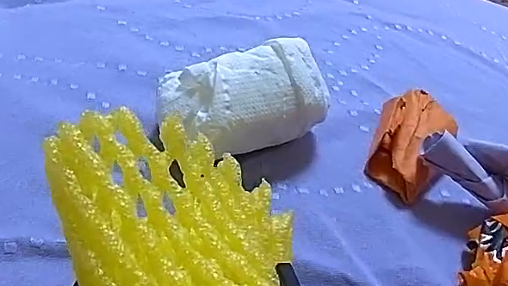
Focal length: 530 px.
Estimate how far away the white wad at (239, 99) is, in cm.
18.0
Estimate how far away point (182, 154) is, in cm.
12.7
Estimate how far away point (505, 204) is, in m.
0.17
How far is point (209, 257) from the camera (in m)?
0.11
